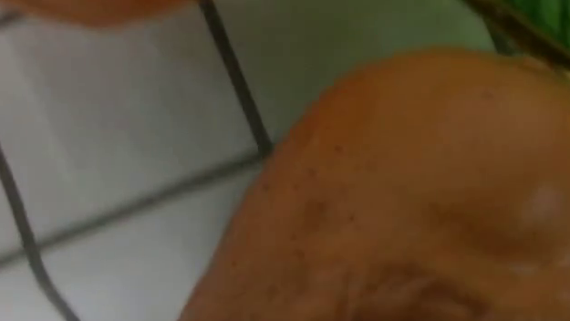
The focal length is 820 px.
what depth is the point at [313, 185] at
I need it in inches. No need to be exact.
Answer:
4 in
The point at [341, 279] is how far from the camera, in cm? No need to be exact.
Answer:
10 cm
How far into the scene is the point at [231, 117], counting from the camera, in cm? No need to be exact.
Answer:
15 cm
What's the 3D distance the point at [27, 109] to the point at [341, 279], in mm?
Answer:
81 mm
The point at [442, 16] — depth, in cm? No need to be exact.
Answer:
14 cm
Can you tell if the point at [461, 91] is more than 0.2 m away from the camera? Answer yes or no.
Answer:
no
